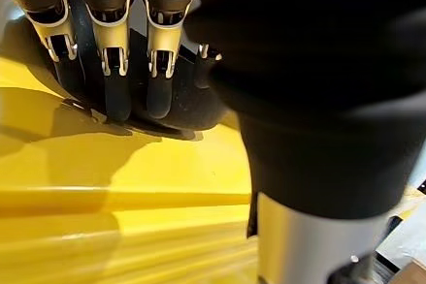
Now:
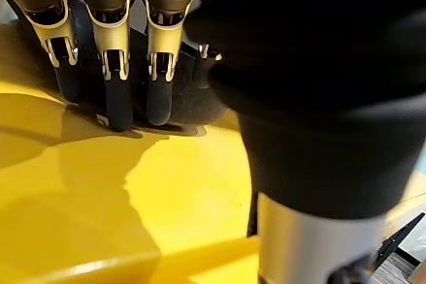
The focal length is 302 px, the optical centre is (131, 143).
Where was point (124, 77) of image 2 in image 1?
[123, 73]
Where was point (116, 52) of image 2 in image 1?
[116, 50]
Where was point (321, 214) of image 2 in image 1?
on the gripper
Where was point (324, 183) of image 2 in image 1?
on the gripper
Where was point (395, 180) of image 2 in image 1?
on the gripper
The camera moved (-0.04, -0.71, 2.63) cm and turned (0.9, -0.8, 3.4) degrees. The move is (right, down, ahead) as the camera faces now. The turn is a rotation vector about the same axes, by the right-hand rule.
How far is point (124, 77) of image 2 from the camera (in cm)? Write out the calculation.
Same point in image 1: (123, 73)
Lens distortion: small
With the camera's turn undone = (123, 73) rotated by (-0.9, 0.8, -3.4) degrees = (123, 78)
Disparity in x = 123 - 124 = -1 px, too small to triangulate
Depth ≈ 15.2 cm
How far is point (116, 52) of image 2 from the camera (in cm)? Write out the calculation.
Same point in image 1: (116, 50)
Lens distortion: small
With the camera's turn undone = (116, 50) rotated by (-0.9, 0.8, -3.4) degrees = (115, 56)
Disparity in y = 56 - 52 = 4 px, too small to triangulate
Depth ≈ 14.2 cm
